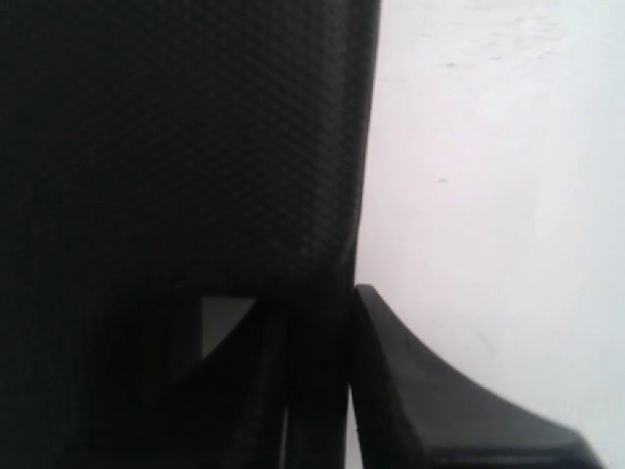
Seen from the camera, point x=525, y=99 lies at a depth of 124 millimetres.
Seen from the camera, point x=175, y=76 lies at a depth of 95 millimetres.
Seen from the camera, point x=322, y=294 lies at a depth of 102 millimetres.
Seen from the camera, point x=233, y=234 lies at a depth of 100 millimetres.
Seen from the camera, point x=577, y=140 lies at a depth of 127 millimetres.
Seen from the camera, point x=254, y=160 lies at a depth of 97 millimetres.
